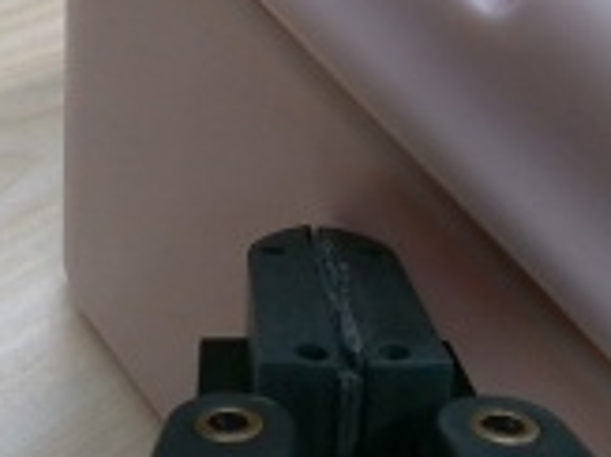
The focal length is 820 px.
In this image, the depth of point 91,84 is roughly 0.14 m.
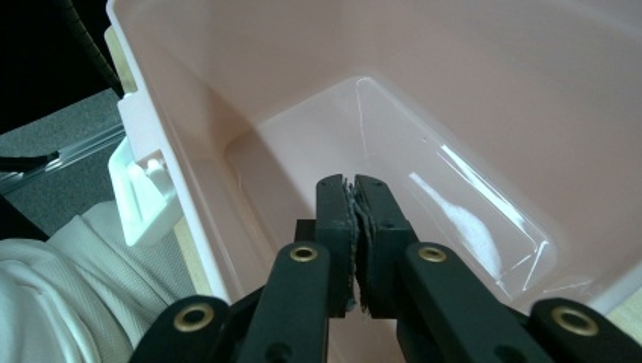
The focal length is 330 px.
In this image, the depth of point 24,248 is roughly 0.31 m.
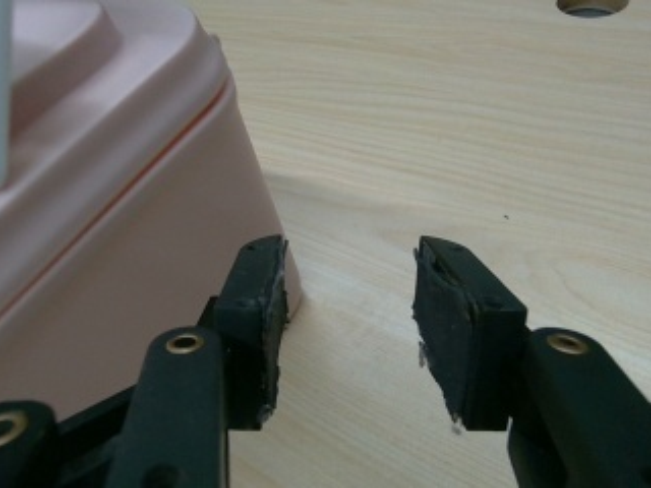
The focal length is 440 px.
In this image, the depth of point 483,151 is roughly 0.28 m.
